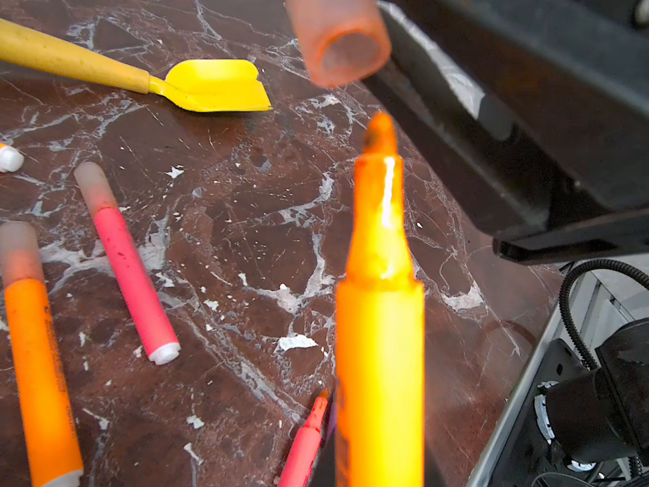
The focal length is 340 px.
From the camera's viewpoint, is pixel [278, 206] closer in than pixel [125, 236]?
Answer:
No.
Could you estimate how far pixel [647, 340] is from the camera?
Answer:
195 mm.
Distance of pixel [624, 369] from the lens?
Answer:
201 mm.
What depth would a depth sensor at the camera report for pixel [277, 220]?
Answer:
301 mm.
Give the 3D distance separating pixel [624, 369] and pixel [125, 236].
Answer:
340 mm.
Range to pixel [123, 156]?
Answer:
280 mm.
